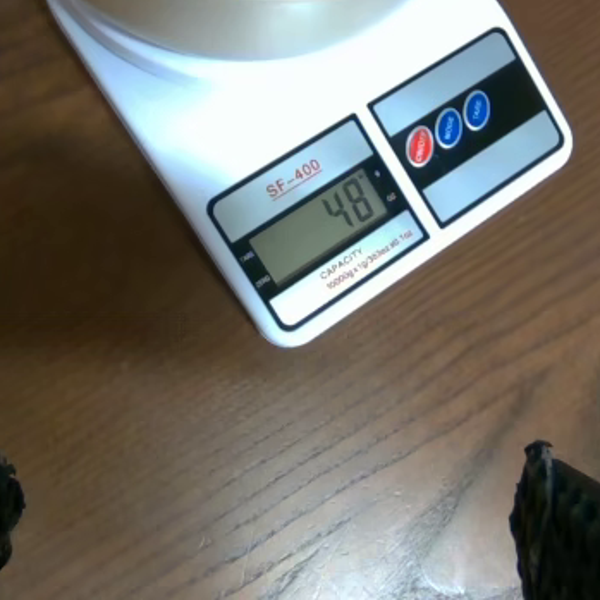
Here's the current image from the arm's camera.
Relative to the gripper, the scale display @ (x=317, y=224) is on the right.
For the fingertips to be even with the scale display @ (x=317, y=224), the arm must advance 0.124 m.
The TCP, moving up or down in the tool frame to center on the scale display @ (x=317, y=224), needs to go 0.004 m up.
